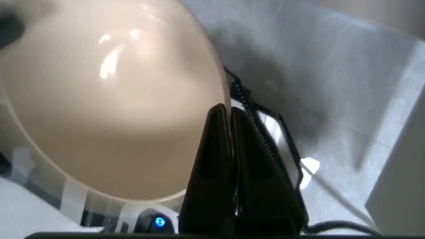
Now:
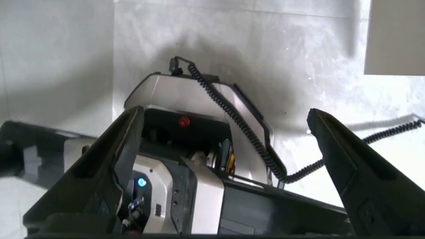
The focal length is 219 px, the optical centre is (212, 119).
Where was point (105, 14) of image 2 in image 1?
out of view
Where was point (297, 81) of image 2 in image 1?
[341, 119]
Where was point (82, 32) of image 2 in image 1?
out of view
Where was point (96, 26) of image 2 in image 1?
out of view
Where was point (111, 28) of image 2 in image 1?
out of view
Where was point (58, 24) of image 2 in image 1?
out of view
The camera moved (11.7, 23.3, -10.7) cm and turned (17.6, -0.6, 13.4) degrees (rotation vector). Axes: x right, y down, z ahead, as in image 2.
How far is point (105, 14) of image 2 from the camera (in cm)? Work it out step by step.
Same point in image 1: out of view, so can't triangulate
Depth ≈ 84.9 cm
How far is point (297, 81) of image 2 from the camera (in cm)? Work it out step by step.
Same point in image 1: (341, 119)
Lens distortion: small
With the camera's turn undone = (341, 119) rotated by (-17.6, 0.6, -13.4) degrees = (352, 156)
Shift in y = 156 - 81 = 75 px
Pixels from centre = 156 - 119 = 37 px
Depth = (focal length · move down - pixels from centre · move ahead) / shift = (219 · 23.3 - 37 · (-10.7)) / 75 = (5102.7 - (-395.9)) / 75 = 5498.6 / 75 = 73.3 cm
